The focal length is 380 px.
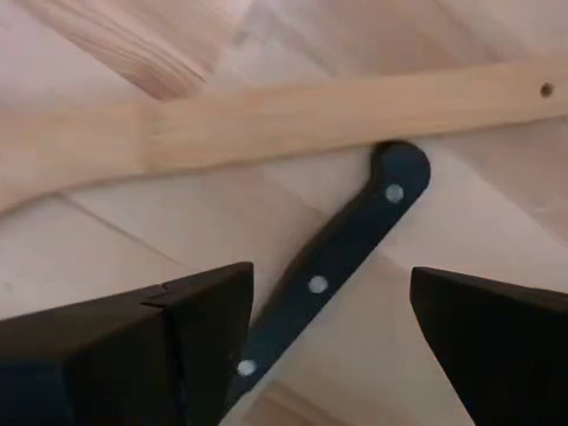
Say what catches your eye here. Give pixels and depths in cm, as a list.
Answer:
- wooden spatula [277,118]: 12.7 cm
- knife [326,278]: 13.2 cm

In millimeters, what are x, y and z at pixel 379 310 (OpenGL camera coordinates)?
(37, -38, -148)

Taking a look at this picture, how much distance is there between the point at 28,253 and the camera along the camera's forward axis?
0.137 m

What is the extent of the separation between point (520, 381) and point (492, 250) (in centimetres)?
8.8

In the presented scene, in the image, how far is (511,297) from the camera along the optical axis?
2.65 inches

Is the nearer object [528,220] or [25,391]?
[25,391]

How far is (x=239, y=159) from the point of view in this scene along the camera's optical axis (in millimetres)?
129

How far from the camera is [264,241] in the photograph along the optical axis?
0.459ft

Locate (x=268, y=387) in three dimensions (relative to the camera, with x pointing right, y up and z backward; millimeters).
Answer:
(-6, -70, -153)

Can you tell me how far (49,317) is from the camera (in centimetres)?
5.3

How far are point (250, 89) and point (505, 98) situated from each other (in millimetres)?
87

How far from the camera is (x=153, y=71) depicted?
12.6 centimetres

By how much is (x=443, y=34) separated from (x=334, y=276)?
0.089m

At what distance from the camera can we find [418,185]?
0.126m

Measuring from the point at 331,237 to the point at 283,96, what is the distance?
4.9cm

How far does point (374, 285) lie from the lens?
145mm

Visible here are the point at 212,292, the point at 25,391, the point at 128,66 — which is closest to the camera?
the point at 25,391

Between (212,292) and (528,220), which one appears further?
(528,220)
